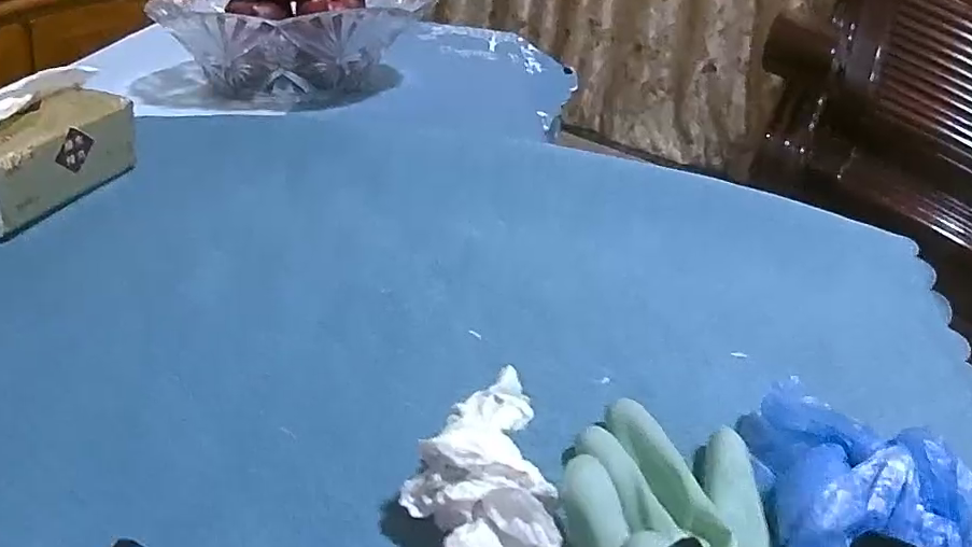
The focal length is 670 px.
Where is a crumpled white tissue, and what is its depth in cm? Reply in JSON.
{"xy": [480, 507], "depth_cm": 16.9}
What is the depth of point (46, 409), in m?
0.231
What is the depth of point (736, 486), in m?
0.202
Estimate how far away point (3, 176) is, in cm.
31.0
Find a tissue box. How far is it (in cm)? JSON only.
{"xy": [33, 163], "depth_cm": 32.7}
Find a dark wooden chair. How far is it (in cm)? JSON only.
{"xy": [932, 120], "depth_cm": 120.5}
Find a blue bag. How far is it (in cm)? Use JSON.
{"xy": [868, 486], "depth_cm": 17.1}
